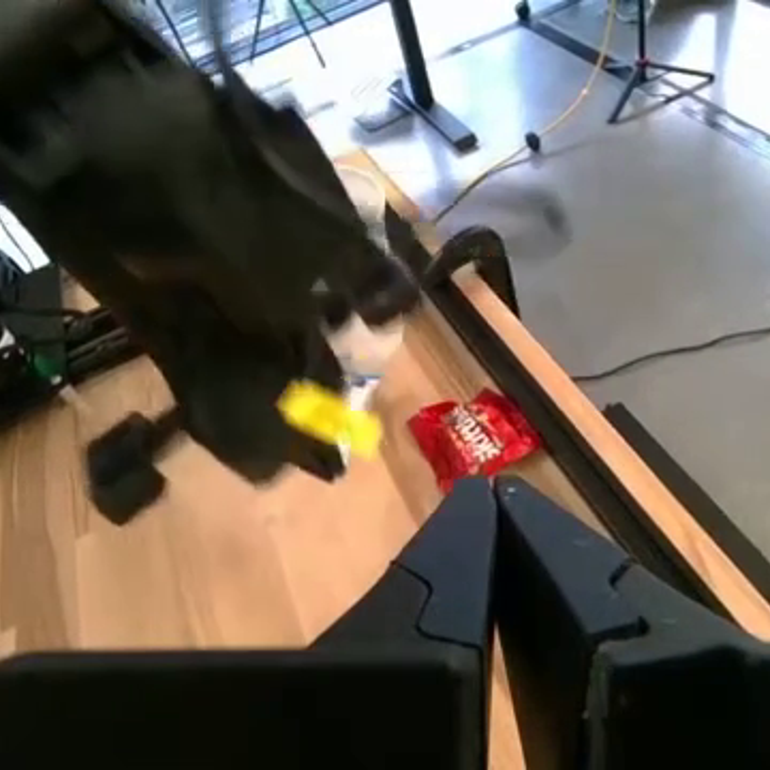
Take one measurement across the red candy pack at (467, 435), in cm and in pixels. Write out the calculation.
Real span ≈ 6.5 cm
Edges: (429, 456), (516, 410)
Span in the image = √((516 − 429)² + (456 − 410)²) = 98 px
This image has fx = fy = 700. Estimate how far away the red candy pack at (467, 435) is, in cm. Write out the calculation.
Distance from the camera = focal length × real span ÷ span in the image = 700 × 6.5 ÷ 98 = 46.4 cm
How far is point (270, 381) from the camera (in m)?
0.275
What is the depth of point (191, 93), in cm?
20.6
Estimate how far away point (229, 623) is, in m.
0.420
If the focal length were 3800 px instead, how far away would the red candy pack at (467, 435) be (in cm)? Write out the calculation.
Distance from the camera = focal length × real span ÷ span in the image = 3800 × 6.5 ÷ 98 = 252.0 cm
